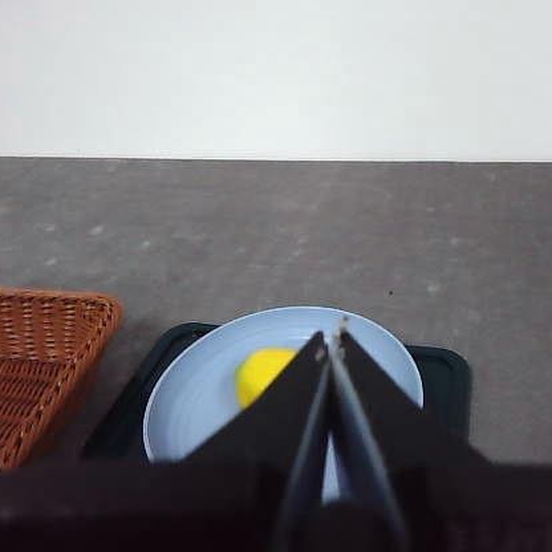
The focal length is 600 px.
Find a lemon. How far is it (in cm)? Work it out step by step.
Position in the image: (262, 366)
Endpoints: (236, 393), (281, 348)
Apparent size = sqrt((281 - 236)^2 + (393 - 348)^2) = 64 px
Physical size: about 4.4 cm
Distance = focal length * physical size / apparent size = 600 * 4.4 / 64 = 41.2 cm
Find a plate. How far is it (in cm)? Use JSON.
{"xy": [191, 405], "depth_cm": 45.5}
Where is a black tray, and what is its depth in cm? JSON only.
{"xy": [445, 372], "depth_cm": 47.5}
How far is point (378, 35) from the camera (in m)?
0.744
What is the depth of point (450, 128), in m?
0.785
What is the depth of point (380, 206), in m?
0.719
